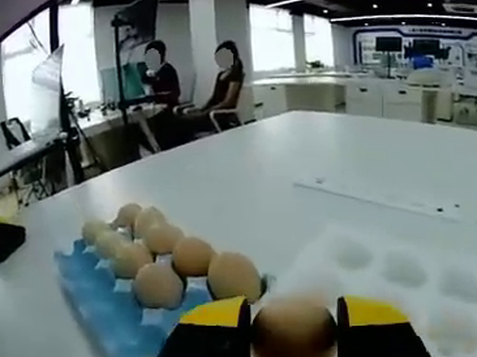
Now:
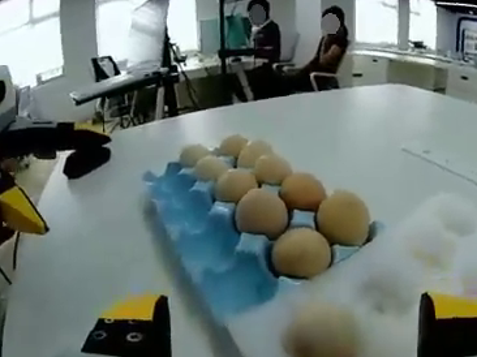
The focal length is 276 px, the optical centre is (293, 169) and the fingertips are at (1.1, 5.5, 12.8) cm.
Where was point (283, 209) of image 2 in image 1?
[175, 279]
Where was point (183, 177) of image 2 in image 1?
[87, 256]
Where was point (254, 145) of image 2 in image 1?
[146, 213]
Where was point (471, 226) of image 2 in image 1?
[366, 255]
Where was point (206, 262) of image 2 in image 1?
[120, 339]
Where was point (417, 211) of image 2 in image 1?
[307, 253]
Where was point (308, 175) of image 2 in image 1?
[196, 239]
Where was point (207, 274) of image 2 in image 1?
[123, 349]
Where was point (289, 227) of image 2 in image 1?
[185, 295]
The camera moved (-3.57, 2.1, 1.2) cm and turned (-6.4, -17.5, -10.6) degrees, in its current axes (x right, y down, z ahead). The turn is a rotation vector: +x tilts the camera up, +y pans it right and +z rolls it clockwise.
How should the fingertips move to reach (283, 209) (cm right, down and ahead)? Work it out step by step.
Same point in image 1: (175, 279)
Lens distortion: too large to triangulate
Depth by eye ≈ 21.2 cm
Right of the camera = (x - centre x) * depth / focal length = (283 - 293) * 21.2 / 276 = -0.8 cm
Down from the camera = (y - centre y) * depth / focal length = (209 - 169) * 21.2 / 276 = 3.1 cm
From the fingertips = (right, down, depth) - fingertips = (-0.8, 3.1, 21.2) - (1.1, 5.5, 12.8) = (-1.9, -2.4, 8.4) cm
Would the fingertips close on that exact spot? no
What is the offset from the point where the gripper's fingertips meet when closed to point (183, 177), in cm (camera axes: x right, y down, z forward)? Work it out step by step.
Same point in image 1: (87, 256)
Lens distortion: too large to triangulate
Depth by eye ≈ 28.5 cm
Right of the camera ≈ -12.1 cm
Down from the camera ≈ 0.9 cm
From the fingertips = (right, down, depth) - fingertips = (-12.1, 0.9, 28.5) - (1.1, 5.5, 12.8) = (-13.2, -4.6, 15.7) cm
Would the fingertips close on that exact spot? no
